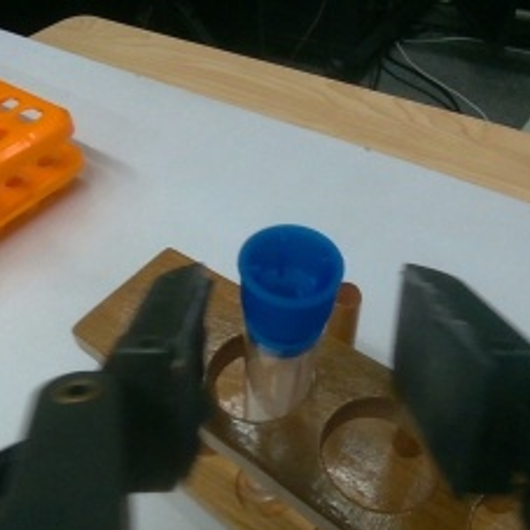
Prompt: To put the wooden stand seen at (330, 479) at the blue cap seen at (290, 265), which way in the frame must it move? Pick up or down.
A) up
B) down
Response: A) up

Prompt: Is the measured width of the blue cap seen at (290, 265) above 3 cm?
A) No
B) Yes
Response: A) No

